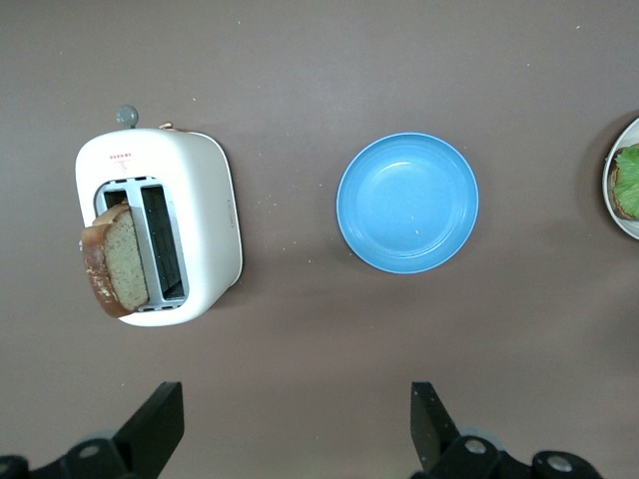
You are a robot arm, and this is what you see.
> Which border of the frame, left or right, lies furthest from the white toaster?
right
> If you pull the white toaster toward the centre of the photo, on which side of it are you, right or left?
right
